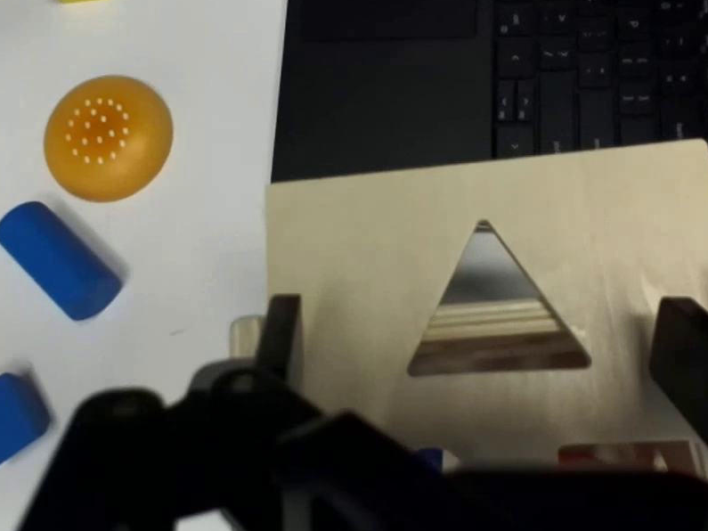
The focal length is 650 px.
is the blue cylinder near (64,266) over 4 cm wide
no
